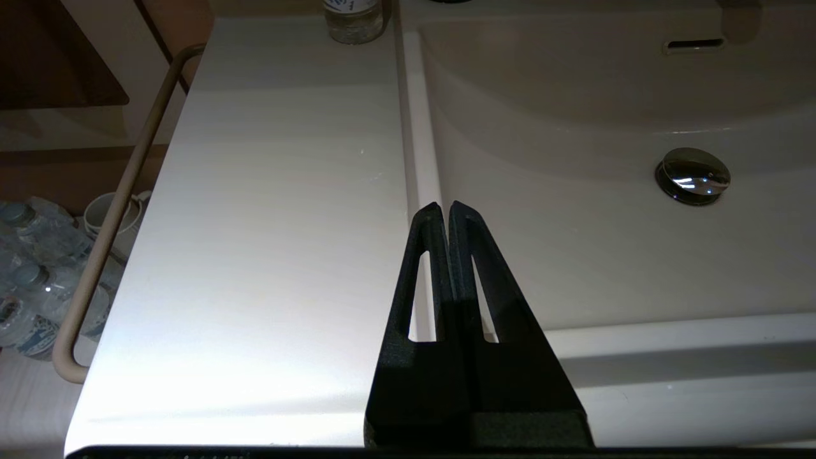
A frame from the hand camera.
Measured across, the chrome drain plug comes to 7 cm.
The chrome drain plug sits 44 cm from the camera.
